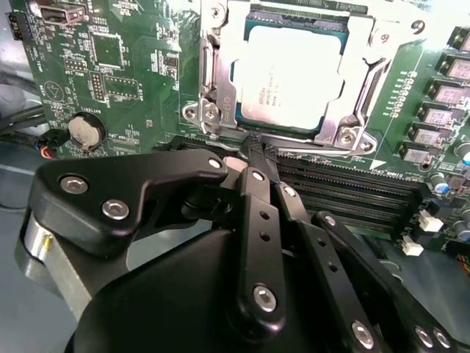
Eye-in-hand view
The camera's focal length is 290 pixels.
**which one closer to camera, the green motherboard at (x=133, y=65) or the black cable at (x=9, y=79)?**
the green motherboard

